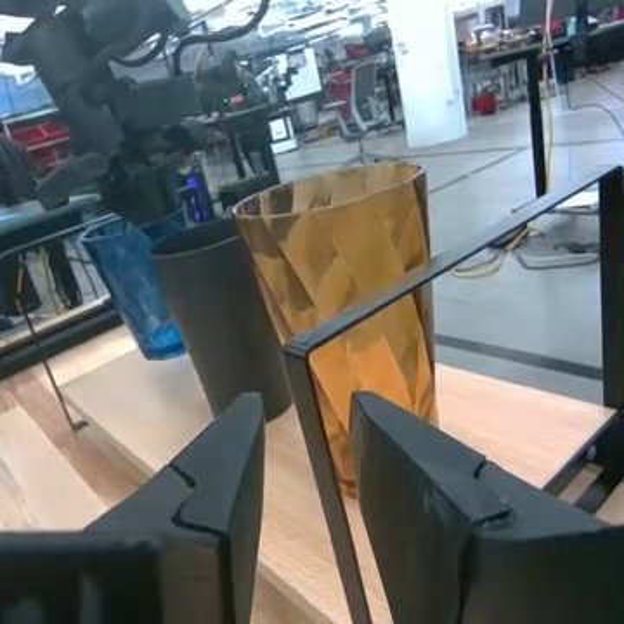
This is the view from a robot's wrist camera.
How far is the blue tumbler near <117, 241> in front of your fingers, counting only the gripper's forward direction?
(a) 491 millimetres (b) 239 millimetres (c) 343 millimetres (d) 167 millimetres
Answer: c
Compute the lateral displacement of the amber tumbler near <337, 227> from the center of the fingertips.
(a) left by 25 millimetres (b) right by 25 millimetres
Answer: b
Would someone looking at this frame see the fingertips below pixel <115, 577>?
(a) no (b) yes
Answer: a
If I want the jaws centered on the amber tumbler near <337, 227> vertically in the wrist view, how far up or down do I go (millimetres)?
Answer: up by 8 millimetres
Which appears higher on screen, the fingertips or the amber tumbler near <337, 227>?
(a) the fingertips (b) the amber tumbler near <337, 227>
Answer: b
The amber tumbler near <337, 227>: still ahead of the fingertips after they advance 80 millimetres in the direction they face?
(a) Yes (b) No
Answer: a
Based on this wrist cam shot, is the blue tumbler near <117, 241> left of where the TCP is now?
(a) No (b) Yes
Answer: b
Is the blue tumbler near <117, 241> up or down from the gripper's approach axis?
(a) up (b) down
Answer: b
